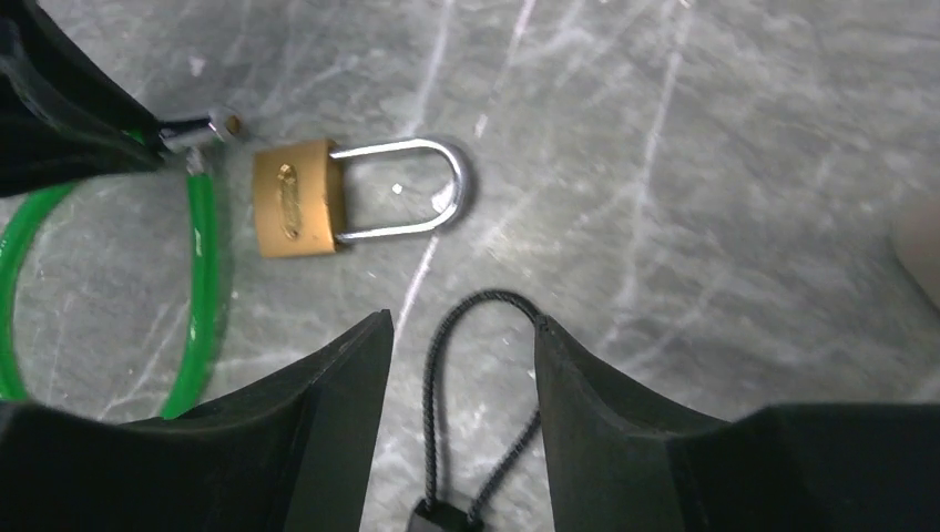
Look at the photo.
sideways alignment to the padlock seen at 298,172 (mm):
left: 84
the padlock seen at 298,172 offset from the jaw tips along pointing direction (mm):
106
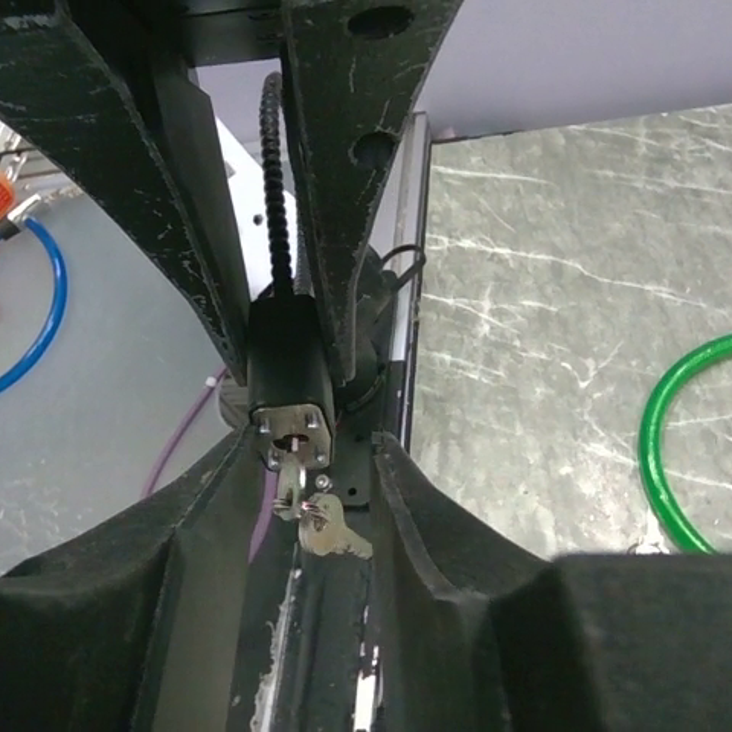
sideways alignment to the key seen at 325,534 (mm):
right: 3
